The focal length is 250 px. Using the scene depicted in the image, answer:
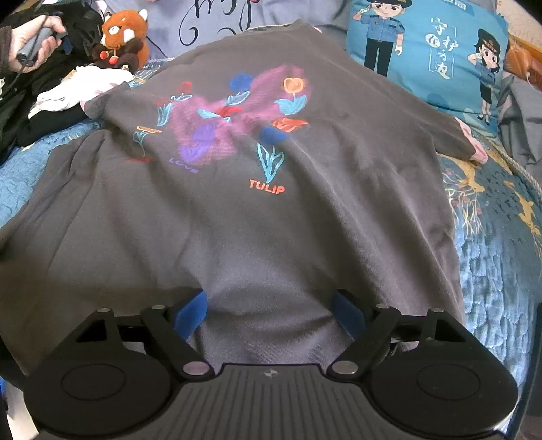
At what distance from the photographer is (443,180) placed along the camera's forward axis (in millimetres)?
224

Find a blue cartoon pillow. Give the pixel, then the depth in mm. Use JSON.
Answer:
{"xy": [433, 58], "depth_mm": 317}

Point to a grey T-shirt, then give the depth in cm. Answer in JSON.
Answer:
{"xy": [257, 220], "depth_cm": 17.5}

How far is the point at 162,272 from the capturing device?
0.506 feet

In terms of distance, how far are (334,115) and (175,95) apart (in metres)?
0.220

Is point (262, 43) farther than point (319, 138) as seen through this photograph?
Yes

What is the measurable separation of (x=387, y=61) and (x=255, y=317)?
493 mm

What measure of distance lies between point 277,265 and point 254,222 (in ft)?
0.118

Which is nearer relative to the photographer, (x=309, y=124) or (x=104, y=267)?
(x=104, y=267)

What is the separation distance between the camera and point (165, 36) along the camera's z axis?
0.530 m

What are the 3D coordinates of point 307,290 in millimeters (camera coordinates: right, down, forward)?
(21, 33, 148)

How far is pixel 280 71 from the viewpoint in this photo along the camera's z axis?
286 mm

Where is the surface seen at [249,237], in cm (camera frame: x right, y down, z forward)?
(-1.5, 0.1, 16.7)

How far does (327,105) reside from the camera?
10.49 inches

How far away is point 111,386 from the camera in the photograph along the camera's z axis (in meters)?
0.042

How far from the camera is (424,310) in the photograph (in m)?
0.133

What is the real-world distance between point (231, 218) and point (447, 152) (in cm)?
28.2

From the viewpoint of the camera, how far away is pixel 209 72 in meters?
0.314

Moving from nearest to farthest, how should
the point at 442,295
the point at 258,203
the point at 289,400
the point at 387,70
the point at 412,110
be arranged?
the point at 289,400 < the point at 442,295 < the point at 258,203 < the point at 412,110 < the point at 387,70

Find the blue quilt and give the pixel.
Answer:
(501, 253)
